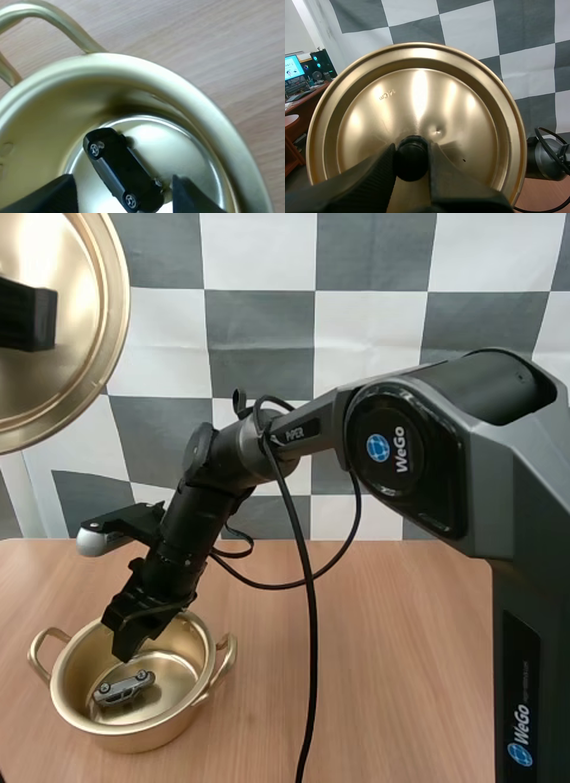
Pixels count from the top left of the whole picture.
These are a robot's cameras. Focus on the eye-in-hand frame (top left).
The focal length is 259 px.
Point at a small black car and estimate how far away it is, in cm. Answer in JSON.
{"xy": [122, 172], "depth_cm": 15.2}
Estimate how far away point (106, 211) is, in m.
0.185
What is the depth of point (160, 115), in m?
0.174
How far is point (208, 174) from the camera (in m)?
0.164
